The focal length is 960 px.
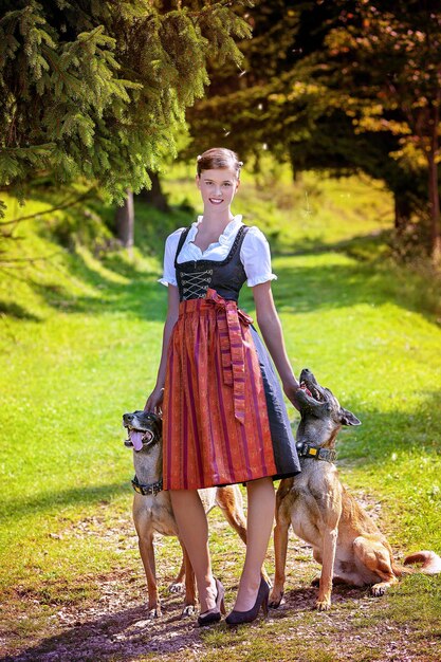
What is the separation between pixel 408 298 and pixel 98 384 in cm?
840

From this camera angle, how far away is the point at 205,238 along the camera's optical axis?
4902 millimetres

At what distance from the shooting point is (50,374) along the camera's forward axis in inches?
491

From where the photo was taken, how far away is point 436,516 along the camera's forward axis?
6621 mm

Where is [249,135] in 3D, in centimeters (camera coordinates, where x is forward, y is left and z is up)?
(2114, -63, 428)

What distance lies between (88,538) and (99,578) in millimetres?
902

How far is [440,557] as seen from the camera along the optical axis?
5500 millimetres

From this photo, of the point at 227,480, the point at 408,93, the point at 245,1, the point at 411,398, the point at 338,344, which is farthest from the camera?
the point at 408,93

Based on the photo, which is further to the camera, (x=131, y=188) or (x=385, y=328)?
(x=385, y=328)

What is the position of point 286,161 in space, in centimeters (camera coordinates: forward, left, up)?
(2438, -166, 429)

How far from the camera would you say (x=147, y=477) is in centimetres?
502

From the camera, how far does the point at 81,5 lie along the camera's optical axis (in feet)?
21.7

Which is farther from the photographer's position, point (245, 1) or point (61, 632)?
point (245, 1)

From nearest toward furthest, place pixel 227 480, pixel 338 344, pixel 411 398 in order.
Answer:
pixel 227 480 → pixel 411 398 → pixel 338 344

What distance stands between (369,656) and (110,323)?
12.4 meters

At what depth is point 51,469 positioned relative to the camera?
8758 millimetres

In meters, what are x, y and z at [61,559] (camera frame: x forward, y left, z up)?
(6.43, 1.06, -1.53)

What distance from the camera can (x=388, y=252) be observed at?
23.5 m

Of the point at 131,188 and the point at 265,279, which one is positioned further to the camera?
the point at 131,188

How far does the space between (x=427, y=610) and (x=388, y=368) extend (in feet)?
26.5

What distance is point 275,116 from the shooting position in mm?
21391

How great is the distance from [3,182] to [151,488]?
7.92ft

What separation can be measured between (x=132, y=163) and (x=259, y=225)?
101 feet
